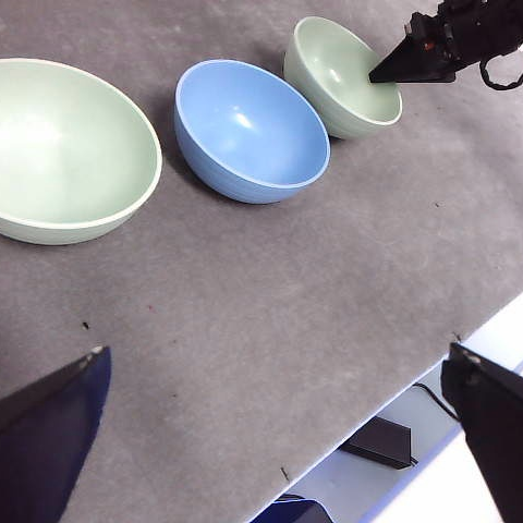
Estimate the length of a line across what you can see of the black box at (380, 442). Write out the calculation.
Physical size ≈ 10.7 cm
Opposite edges: (374, 461), (387, 421)
Size in the image = √((387 - 374)² + (461 - 421)²) = 42 px
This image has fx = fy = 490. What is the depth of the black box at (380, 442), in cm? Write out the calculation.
Depth = focal length × physical size / size in the image = 490 × 10.7 / 42 = 124.8 cm
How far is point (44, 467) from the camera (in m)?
0.10
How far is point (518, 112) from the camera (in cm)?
78.9
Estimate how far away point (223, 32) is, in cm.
55.3
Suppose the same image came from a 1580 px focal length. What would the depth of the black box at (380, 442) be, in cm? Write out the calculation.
Depth = focal length × physical size / size in the image = 1580 × 10.7 / 42 = 402.5 cm
